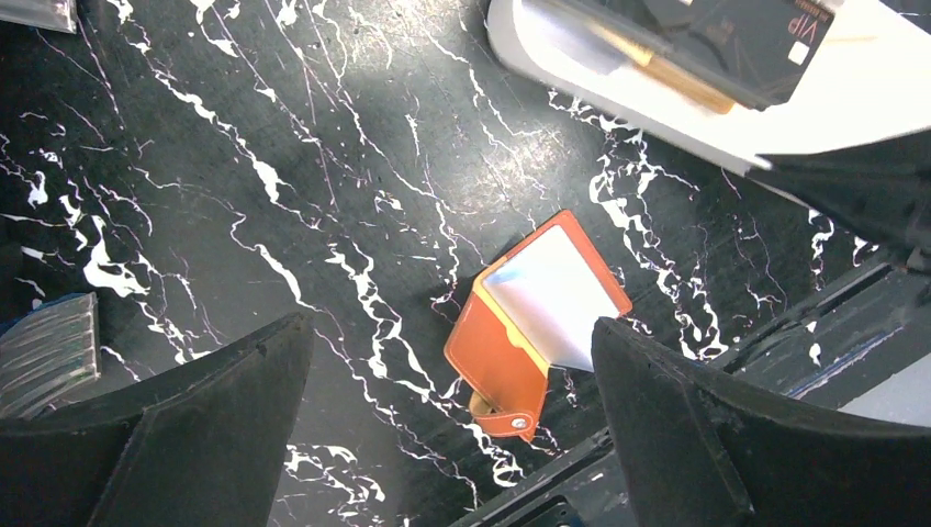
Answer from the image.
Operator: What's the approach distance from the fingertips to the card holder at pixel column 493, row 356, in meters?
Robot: 0.08 m
